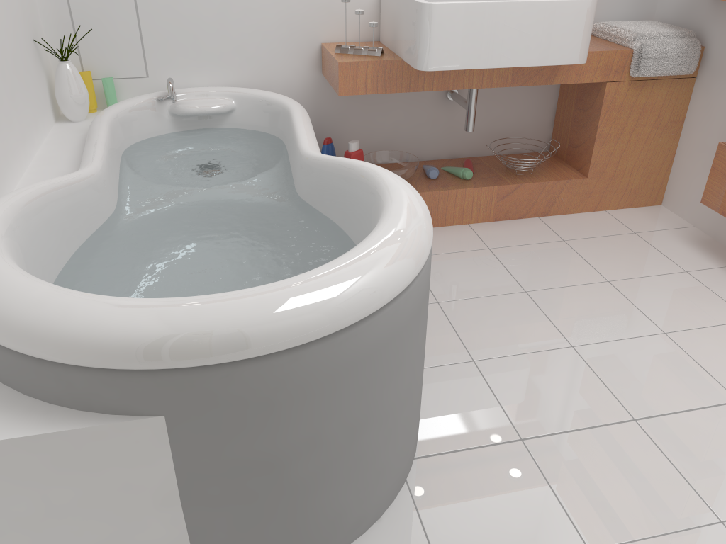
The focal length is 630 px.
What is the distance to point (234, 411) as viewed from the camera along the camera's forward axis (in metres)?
1.03

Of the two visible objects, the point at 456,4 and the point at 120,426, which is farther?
the point at 456,4

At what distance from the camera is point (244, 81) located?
8.43ft

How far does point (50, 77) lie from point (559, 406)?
2.12 m

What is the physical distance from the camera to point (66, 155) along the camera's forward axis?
6.69ft

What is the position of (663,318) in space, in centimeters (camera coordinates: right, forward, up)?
(102, 213, -16)

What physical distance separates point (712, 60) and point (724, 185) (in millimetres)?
573

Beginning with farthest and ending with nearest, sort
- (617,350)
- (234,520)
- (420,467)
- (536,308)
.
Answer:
(536,308) → (617,350) → (420,467) → (234,520)

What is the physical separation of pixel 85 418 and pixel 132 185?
3.65 feet

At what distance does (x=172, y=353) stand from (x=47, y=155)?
4.59ft

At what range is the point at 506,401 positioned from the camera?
177cm

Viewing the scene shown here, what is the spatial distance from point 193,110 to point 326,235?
102 cm

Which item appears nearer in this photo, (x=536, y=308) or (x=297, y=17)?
(x=536, y=308)

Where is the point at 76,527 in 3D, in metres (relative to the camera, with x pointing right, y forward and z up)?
(-0.50, 1.09, -0.44)

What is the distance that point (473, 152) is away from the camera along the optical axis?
2972mm

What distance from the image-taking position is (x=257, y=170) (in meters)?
2.09

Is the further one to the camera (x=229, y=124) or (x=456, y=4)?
(x=229, y=124)

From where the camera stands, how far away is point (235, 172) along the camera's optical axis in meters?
2.08

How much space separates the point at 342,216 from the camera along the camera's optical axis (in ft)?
5.58

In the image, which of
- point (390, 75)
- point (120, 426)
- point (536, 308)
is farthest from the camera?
point (390, 75)

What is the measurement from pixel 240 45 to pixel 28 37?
2.47ft

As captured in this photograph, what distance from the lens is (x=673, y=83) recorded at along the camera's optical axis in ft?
8.60

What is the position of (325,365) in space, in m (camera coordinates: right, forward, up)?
(-0.06, 1.08, -0.16)
